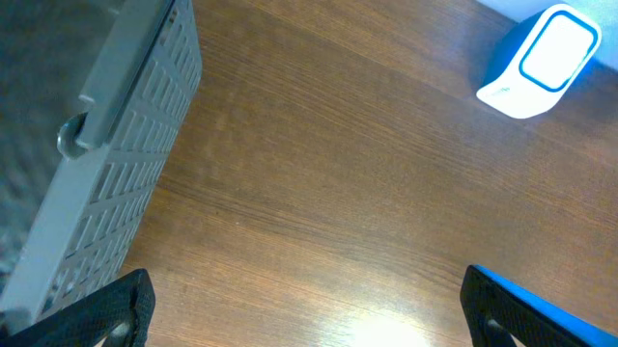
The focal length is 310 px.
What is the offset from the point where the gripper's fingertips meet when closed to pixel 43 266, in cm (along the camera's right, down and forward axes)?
(-13.5, 1.3, 6.3)

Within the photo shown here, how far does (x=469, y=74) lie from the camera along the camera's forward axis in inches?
18.45

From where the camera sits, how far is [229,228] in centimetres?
41.9

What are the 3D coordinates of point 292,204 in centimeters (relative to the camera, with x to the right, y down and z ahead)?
(-2.5, 4.1, 43.1)

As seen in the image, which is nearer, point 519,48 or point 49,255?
point 49,255

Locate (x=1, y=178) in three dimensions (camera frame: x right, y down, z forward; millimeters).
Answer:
(-350, 4, 351)

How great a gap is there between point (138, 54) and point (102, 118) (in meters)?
0.03

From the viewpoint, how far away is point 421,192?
1.507 ft

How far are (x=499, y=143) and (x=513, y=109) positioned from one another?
2.06 inches

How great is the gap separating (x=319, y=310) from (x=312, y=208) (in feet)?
0.47

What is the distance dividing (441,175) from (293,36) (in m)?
0.29

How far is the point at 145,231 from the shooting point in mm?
403

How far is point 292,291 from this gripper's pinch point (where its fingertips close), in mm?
361

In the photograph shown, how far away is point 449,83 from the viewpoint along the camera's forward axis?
1.522 feet

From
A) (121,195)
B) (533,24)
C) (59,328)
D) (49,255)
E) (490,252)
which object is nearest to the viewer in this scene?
(59,328)

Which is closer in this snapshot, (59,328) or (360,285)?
(59,328)

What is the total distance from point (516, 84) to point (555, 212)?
0.23 meters

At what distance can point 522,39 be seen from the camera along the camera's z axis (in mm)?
412

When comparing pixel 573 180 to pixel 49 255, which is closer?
pixel 49 255

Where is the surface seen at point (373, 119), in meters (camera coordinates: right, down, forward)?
(0.089, -0.080, 0.447)

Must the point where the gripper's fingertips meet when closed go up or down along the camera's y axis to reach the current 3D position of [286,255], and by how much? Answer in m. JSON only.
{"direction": "down", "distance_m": 0.078}

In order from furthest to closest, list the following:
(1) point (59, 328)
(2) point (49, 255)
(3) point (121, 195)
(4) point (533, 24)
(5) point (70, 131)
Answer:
1. (4) point (533, 24)
2. (3) point (121, 195)
3. (2) point (49, 255)
4. (5) point (70, 131)
5. (1) point (59, 328)

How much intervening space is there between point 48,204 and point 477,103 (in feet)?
1.68

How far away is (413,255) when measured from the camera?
45.9cm

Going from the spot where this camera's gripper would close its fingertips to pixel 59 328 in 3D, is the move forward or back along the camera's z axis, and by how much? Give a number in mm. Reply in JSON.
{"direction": "back", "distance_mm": 30}

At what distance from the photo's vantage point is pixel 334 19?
0.44 meters

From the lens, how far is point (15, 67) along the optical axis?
352 mm
